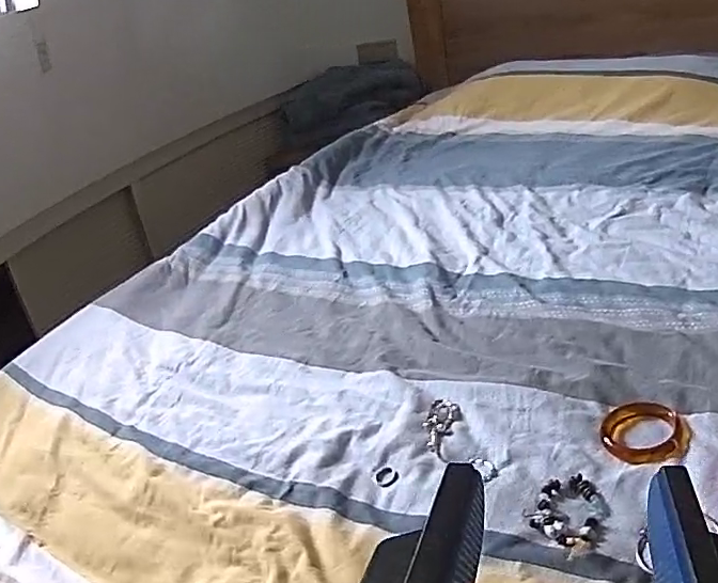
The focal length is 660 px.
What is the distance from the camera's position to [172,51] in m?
1.890

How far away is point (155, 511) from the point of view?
0.630 m

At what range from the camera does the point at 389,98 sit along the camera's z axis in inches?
85.35

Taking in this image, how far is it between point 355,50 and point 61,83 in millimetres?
1140

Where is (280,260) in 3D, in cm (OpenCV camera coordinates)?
(-13.6, -5.3, 112.7)

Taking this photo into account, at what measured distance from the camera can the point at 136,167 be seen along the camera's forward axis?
186.0 centimetres

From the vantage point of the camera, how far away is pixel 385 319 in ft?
2.830

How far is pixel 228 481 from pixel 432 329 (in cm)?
32.0

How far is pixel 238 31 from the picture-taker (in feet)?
6.820

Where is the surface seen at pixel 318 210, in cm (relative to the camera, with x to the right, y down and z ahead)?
(-8.3, -15.9, 131.6)

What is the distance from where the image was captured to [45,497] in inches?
27.19

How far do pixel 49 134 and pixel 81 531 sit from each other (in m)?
1.297

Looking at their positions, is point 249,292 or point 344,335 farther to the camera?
point 249,292

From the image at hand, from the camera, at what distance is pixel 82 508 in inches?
25.99

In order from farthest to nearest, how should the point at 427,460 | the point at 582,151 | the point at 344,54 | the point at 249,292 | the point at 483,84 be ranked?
the point at 344,54 > the point at 483,84 > the point at 582,151 > the point at 249,292 > the point at 427,460

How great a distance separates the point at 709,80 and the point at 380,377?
1.205 metres

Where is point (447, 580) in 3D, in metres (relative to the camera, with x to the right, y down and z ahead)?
(0.010, 0.038, 0.082)

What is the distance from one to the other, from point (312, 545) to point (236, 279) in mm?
609

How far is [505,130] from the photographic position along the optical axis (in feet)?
5.010

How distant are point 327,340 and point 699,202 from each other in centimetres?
63.6

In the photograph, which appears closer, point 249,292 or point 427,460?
point 427,460

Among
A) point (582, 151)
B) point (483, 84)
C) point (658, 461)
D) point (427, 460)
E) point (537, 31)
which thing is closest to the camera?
point (658, 461)

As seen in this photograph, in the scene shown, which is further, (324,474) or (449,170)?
(449,170)
